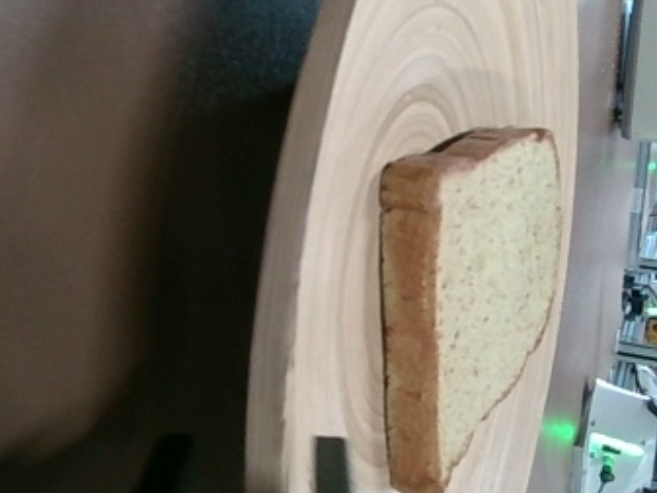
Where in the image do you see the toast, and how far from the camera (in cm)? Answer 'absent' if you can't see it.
(468, 297), 27.1 cm
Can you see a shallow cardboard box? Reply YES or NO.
NO
